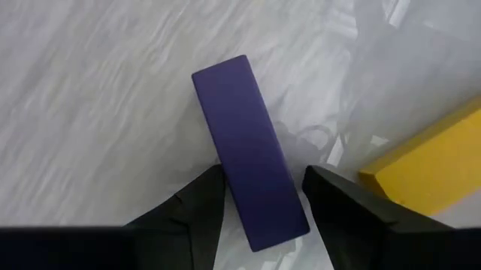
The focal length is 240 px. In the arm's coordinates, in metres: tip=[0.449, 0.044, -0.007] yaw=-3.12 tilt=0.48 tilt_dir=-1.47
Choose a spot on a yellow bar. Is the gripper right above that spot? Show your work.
Yellow bar: at (431, 162)
Spot straight below the gripper: (262, 176)
Gap right in the picture ≈ 0.059 m
Gap up in the picture ≈ 0.006 m
Picture right, in the arm's axes = (cos(yaw), sin(yaw)) = (cos(-3.12), sin(-3.12)) = (-1.000, -0.022)
Picture up, in the arm's axes = (-sin(yaw), cos(yaw)) = (0.022, -1.000)
Move = gap right × picture right + gap up × picture up = 0.059 × (-1.000, -0.022) + 0.006 × (0.022, -1.000) = (-0.059, -0.007) m
Target = tip + move = (0.449, 0.044) + (-0.059, -0.007) = (0.390, 0.037) m
Length of the move = √((-0.059)² + (-0.007)²) = 0.059 m
Lined up (within 0.02 m)? 0.059 ≥ 0.02, so no
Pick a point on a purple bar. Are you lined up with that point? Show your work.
Purple bar: at (248, 150)
Spot straight below the gripper: (262, 176)
Gap right in the picture ≈ -0.006 m
Gap up in the picture ≈ 0.010 m
Picture right, in the arm's axes = (cos(yaw), sin(yaw)) = (cos(-3.12), sin(-3.12)) = (-1.000, -0.022)
Picture up, in the arm's axes = (-sin(yaw), cos(yaw)) = (0.022, -1.000)
Move = gap right × picture right + gap up × picture up = -0.006 × (-1.000, -0.022) + 0.010 × (0.022, -1.000) = (0.006, -0.010) m
Target = tip + move = (0.449, 0.044) + (0.006, -0.010) = (0.455, 0.034) m
Length of the move = √(0.006² + (-0.010)²) = 0.012 m
Lined up (within 0.02 m)? 0.012 < 0.02, so yes
